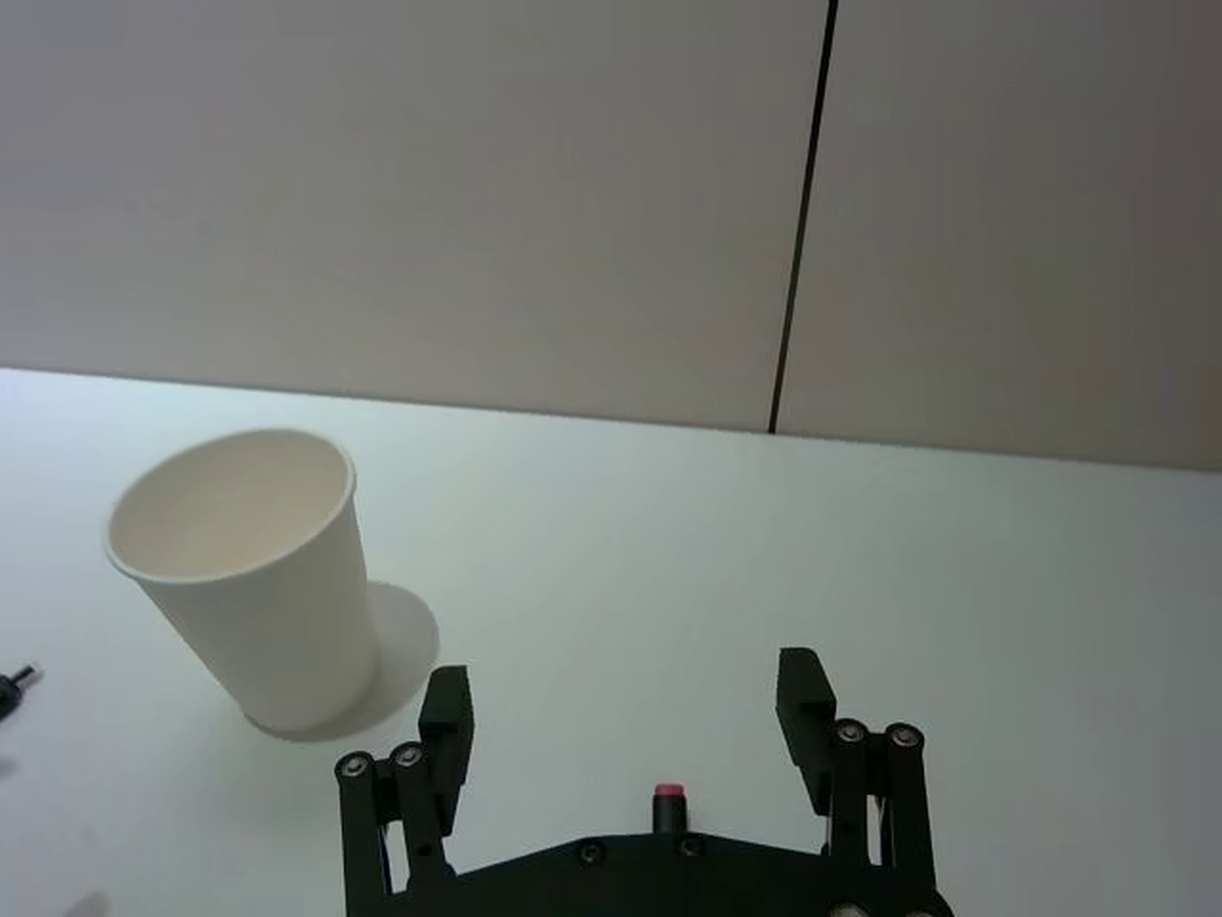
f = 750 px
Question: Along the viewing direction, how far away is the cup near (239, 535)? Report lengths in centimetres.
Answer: 31.8

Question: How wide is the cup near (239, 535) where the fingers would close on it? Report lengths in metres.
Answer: 0.081

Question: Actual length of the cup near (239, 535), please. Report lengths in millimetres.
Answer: 123

